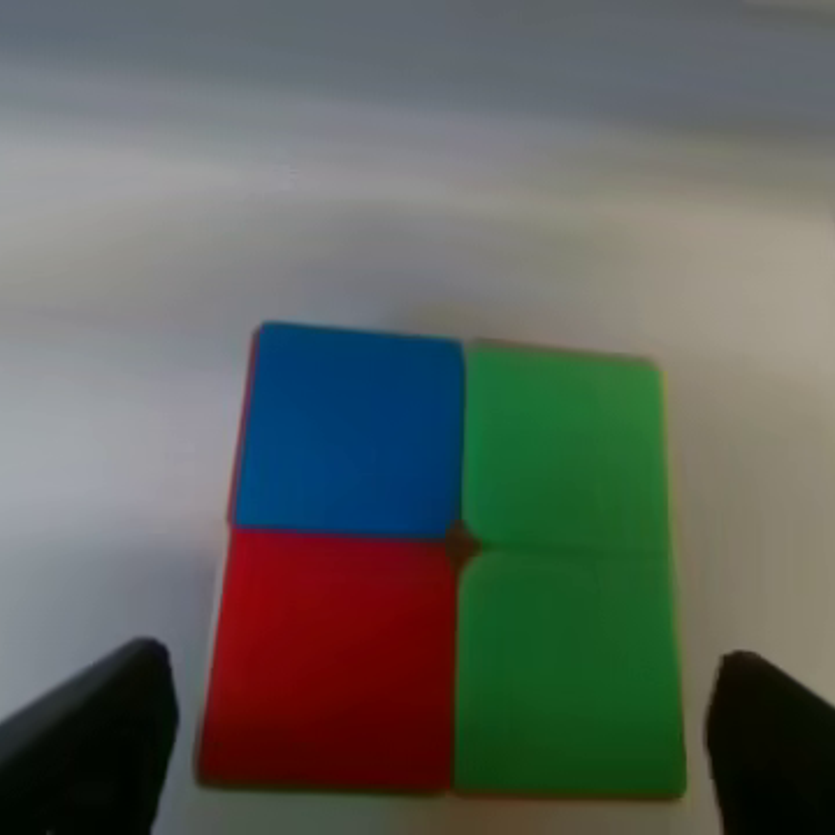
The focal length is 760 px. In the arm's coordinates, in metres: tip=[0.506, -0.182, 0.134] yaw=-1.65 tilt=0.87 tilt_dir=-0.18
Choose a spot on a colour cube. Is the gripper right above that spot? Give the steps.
Colour cube: at (453, 557)
Spot straight below the gripper: (443, 657)
Gap right in the image ≈ -0.001 m
Gap up in the image ≈ 0.010 m
Image right, in the arm's axes = (cos(yaw), sin(yaw)) = (cos(-1.65), sin(-1.65)) = (-0.079, -0.997)
Image up, in the arm's axes = (-sin(yaw), cos(yaw)) = (0.997, -0.079)
Move = gap right × image right + gap up × image up = -0.001 × (-0.079, -0.997) + 0.010 × (0.997, -0.079) = (0.010, 0.000) m
Goal = tip + move = (0.506, -0.182) + (0.010, 0.000) = (0.516, -0.182) m
Distance to move = √(0.010² + 0.000²) = 0.010 m
Lined up (within 0.02 m)? 0.010 < 0.02, so yes
